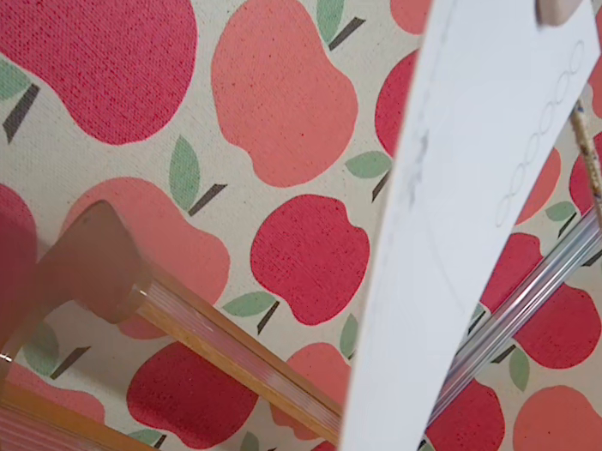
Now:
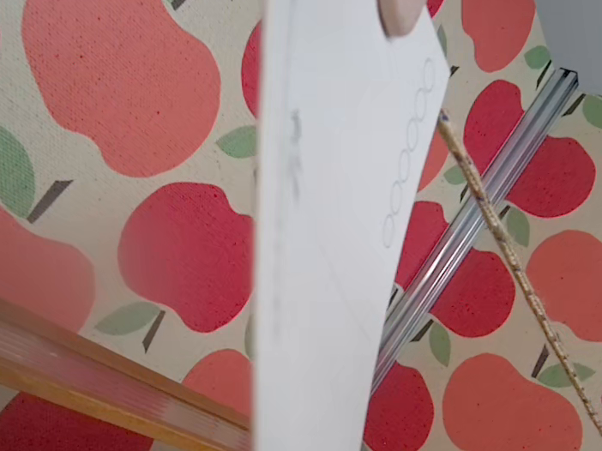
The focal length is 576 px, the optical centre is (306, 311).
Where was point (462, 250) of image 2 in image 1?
[554, 284]
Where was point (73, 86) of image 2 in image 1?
[241, 109]
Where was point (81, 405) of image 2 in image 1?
[235, 372]
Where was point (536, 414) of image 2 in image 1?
out of view
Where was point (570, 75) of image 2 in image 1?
out of view
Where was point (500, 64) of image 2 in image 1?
out of view
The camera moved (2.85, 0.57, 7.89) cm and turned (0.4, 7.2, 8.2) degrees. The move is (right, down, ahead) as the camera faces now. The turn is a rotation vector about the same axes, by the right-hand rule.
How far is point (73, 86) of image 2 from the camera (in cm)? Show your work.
In image 1: (241, 109)
Lens distortion: small, but non-square pixels can throw off triangulation
Depth by eye ≈ 44.1 cm
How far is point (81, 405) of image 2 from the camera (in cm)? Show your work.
In image 1: (235, 372)
Lens distortion: small
Without the rotation = (235, 372) rotated by (-0.4, -7.2, -8.2) degrees = (170, 392)
Disparity in x = 170 − 81 = 89 px
Pixels from centre = 170 − 306 = -136 px
Depth = (focal length × move right − pixels from centre × move ahead) ÷ disparity = (576 × 2.85 − (-136) × 7.89) ÷ 89 = (1641.6 − (-1073.04)) ÷ 89 = 2714.64 ÷ 89 = 30.5 cm
